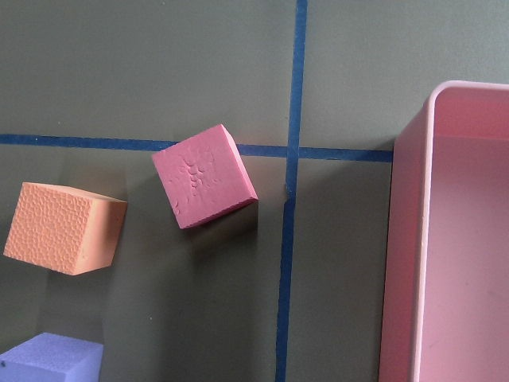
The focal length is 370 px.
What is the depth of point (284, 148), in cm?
33.2
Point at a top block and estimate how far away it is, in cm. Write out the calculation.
Location: (202, 173)
Endpoints: (187, 138), (220, 216)
Size in the image = √((220 − 187)² + (216 − 138)²) = 85 px
Real size ≈ 6.4 cm
Distance from the camera = focal length × real size ÷ size in the image = 370 × 6.4 ÷ 85 = 27.9 cm
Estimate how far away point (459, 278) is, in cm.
31.0
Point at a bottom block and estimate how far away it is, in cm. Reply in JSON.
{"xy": [48, 357], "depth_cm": 29.8}
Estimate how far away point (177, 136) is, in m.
0.341
